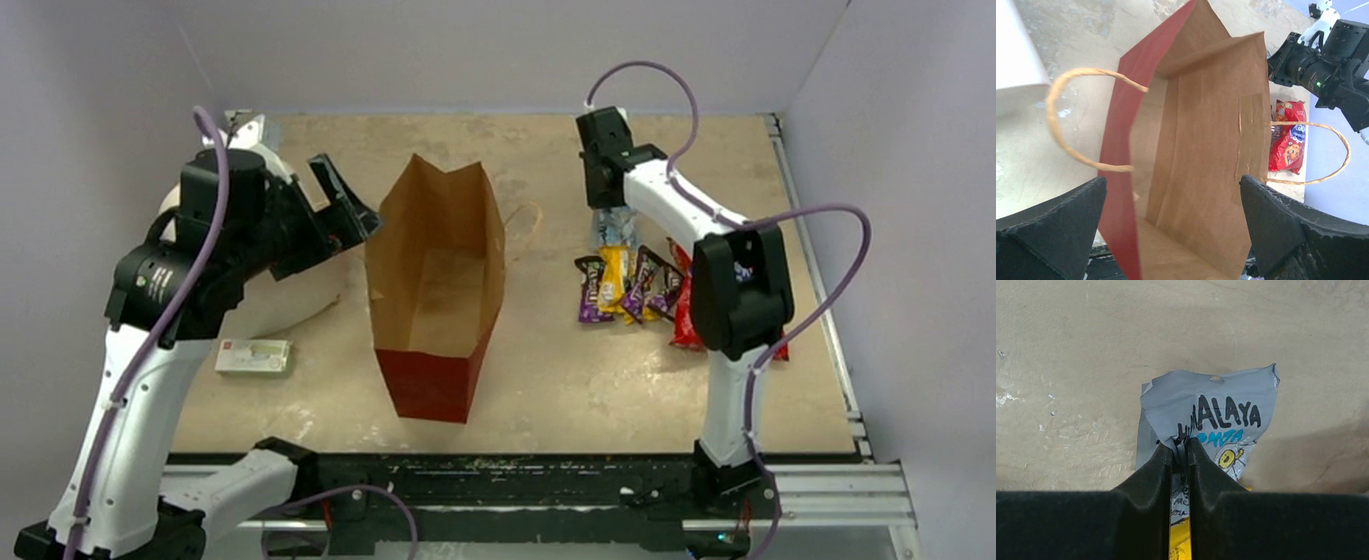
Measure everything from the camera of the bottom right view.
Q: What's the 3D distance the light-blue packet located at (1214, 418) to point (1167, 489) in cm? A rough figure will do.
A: Roughly 7 centimeters
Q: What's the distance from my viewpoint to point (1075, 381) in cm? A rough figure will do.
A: Roughly 21 centimeters
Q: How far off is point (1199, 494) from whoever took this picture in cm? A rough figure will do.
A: Roughly 8 centimeters
